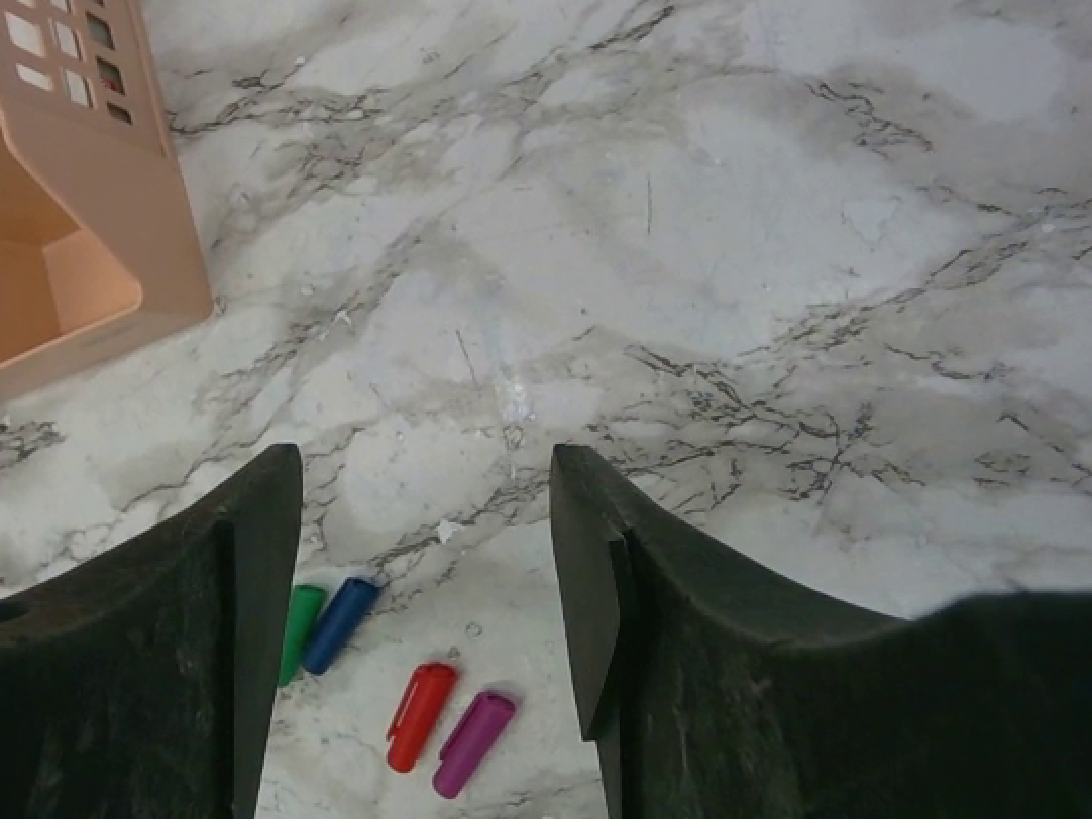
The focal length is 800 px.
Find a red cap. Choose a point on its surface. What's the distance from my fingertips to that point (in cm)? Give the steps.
Where the fingertips would meet: pixel (425, 458), depth ≈ 14.9 cm
Red cap: pixel (432, 680), depth ≈ 28.3 cm
Forward = object depth - fingertip depth = 28.3 - 14.9 = 13.4 cm
Right of the fingertips ≈ -0.4 cm
Down from the fingertips ≈ 9.6 cm
Total distance = √(forward² + right² + down²) = √(13.4² + (-0.4)² + 9.6²) = 16.5 cm
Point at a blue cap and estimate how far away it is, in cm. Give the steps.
Location: (358, 594)
Edge pixels: (307, 671), (366, 582)
Size in pixels = √((366 - 307)² + (671 - 582)²) = 107 px
True size ≈ 4.2 cm
Depth = focal length · true size / size in pixels = 800 · 4.2 / 107 = 31.4 cm
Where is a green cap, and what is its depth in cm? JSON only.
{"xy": [307, 598], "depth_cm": 30.3}
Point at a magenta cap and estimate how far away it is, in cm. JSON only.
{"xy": [491, 709], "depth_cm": 27.6}
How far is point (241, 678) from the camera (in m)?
0.10
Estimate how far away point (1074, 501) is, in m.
0.23
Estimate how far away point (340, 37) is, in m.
0.32
